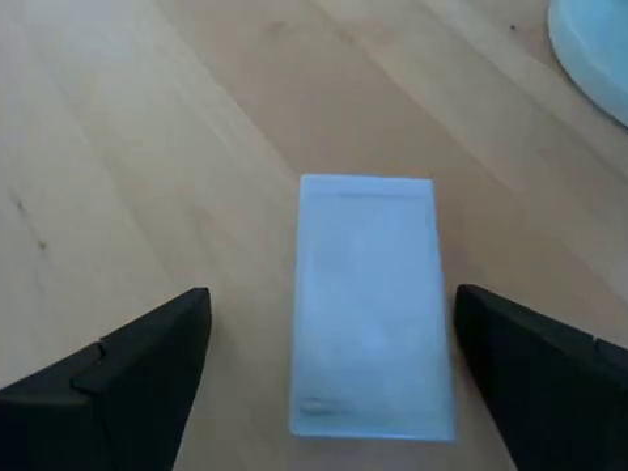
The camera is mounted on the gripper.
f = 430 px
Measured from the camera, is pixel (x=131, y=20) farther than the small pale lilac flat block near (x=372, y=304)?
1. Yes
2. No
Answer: 1. Yes
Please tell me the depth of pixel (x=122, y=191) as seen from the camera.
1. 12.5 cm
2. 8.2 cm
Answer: 1. 12.5 cm
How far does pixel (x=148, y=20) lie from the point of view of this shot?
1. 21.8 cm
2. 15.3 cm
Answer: 2. 15.3 cm
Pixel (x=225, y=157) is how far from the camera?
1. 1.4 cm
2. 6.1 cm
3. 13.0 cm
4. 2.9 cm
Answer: 3. 13.0 cm
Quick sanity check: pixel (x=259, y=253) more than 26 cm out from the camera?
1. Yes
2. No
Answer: 2. No
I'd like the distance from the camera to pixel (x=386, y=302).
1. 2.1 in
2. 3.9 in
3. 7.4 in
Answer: 2. 3.9 in
